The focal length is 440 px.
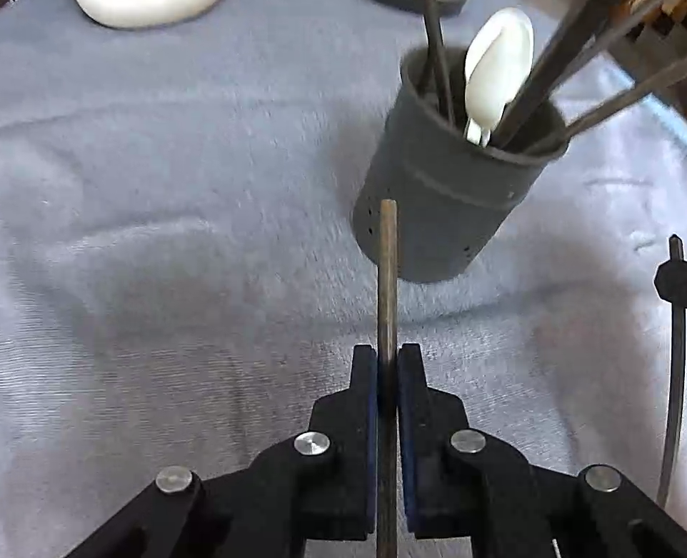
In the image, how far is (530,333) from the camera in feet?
0.75

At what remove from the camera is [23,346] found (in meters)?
0.16

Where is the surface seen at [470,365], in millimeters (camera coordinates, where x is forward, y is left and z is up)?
(212, -63, -44)

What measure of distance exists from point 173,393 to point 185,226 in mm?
87

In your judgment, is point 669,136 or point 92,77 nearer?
point 92,77

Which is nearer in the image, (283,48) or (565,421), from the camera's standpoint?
(565,421)

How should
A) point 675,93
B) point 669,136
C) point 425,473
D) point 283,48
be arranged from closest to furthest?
point 425,473
point 283,48
point 669,136
point 675,93

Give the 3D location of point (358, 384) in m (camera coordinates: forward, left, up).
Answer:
(0.100, -0.003, -0.025)

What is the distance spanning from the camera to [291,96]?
0.939 ft

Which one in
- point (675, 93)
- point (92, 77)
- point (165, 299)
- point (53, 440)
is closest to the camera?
point (53, 440)

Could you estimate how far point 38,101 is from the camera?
0.23m

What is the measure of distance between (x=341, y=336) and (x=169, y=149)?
149 mm

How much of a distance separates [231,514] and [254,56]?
1.055ft

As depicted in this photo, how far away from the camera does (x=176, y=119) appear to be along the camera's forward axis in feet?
0.83

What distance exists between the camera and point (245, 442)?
6.74 inches

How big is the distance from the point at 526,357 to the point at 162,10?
363 millimetres

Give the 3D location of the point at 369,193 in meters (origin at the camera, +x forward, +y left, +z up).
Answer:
(0.211, -0.013, 0.042)

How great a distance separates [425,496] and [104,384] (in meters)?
0.15

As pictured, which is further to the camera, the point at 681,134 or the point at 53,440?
the point at 681,134

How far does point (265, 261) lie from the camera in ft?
0.71

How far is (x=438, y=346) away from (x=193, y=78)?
242 millimetres

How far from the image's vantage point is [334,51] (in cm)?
32.8

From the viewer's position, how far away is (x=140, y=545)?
0.06 metres
